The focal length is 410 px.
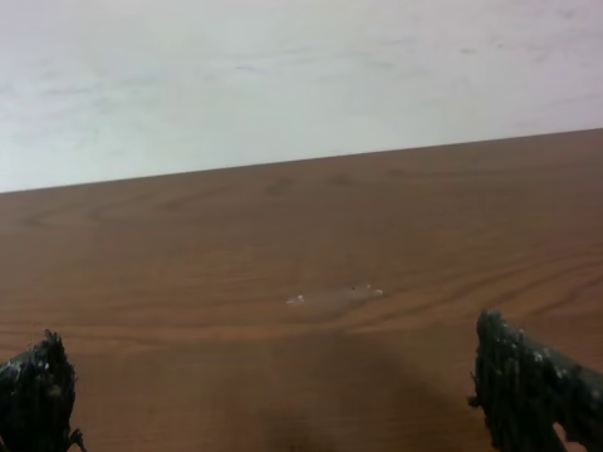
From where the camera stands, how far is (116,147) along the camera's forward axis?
574 mm

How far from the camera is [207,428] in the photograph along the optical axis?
0.26m

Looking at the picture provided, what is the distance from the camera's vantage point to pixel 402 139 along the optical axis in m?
0.62

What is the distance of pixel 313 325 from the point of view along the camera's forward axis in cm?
32.9

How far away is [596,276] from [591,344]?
0.276 feet

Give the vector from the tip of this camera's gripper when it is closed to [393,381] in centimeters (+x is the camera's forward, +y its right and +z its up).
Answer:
(18.7, 7.1, -7.0)

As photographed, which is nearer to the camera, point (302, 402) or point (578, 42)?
point (302, 402)

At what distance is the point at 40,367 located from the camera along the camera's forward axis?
80 millimetres

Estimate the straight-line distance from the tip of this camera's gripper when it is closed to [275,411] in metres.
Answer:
0.19

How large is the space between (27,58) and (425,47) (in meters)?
0.53

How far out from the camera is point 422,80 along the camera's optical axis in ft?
1.89

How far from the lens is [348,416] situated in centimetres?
26.1

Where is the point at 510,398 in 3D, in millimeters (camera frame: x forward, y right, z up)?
(80, 39, -32)

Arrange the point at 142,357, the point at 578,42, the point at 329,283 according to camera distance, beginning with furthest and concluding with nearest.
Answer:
the point at 578,42, the point at 329,283, the point at 142,357

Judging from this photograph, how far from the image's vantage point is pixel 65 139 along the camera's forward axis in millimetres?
560

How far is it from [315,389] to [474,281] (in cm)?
17.3

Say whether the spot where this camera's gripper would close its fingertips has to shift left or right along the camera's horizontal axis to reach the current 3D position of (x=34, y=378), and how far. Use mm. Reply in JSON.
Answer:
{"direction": "left", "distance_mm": 45}

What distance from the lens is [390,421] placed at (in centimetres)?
25.8

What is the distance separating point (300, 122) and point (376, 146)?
4.69 inches

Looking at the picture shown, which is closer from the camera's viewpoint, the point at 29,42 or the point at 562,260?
the point at 562,260

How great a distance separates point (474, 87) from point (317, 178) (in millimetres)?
255

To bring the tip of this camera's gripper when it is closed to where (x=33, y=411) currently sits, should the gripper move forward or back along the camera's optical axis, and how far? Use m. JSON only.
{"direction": "back", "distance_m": 0.017}

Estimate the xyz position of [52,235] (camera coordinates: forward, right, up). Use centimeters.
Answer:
(47.5, -30.8, -1.2)

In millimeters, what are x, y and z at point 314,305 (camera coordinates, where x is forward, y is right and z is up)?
(349, 10, -68)

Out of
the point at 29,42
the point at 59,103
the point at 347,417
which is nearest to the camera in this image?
the point at 347,417

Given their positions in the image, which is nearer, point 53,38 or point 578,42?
point 53,38

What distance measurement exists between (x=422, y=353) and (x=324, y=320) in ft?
0.25
